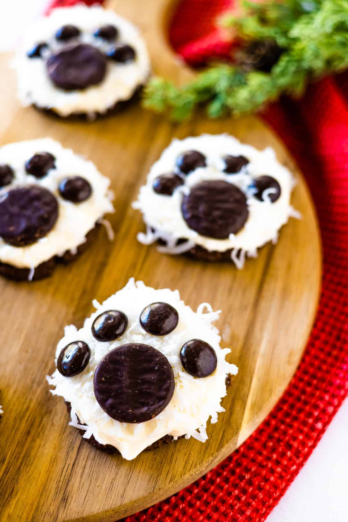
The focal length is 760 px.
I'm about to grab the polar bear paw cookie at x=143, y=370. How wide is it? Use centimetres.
About 7.7 cm

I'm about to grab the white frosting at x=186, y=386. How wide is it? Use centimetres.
About 8.1 cm

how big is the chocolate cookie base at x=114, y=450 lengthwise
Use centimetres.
About 7.3 cm

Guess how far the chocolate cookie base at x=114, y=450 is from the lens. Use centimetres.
About 35.5 cm

